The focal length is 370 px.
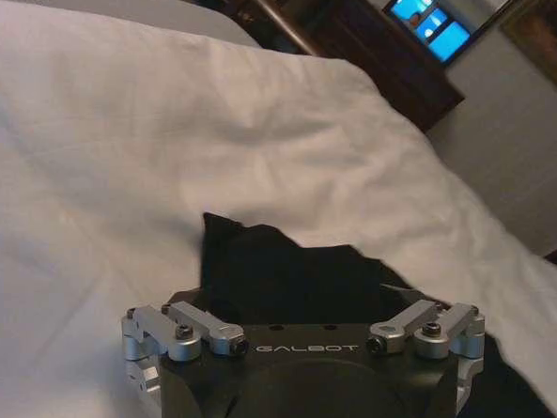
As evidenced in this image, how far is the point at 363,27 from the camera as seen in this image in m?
2.654

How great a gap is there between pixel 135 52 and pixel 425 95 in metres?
2.769

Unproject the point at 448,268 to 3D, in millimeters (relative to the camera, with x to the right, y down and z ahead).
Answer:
(234, 81, 509)

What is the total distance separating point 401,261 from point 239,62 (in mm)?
298

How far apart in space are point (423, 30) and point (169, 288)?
3.355 meters

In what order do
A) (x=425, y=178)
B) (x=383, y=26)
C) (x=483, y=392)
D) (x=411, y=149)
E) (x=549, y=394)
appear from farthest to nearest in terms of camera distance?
(x=383, y=26)
(x=411, y=149)
(x=425, y=178)
(x=549, y=394)
(x=483, y=392)

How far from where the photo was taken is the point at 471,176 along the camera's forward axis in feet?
10.555

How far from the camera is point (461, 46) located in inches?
114.23

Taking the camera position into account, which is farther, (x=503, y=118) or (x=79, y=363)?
(x=503, y=118)

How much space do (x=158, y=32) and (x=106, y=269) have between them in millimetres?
232

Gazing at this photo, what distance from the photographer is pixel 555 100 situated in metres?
2.853

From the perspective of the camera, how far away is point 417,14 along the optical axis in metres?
2.928

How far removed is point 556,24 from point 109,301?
11.723 ft

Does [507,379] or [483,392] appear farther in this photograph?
[507,379]

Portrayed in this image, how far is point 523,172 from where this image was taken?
3081 millimetres

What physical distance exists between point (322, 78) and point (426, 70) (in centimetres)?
219.2

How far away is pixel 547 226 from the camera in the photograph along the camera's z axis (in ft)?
10.344

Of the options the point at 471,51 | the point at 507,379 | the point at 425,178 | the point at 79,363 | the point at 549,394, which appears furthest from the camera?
the point at 471,51

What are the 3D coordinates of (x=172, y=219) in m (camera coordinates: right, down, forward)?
(-0.064, 0.006, 0.224)

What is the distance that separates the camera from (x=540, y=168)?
3031 millimetres

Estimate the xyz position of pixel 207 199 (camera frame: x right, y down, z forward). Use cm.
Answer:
(-5.0, -0.7, 25.9)

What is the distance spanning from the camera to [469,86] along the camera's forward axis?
3.005 metres
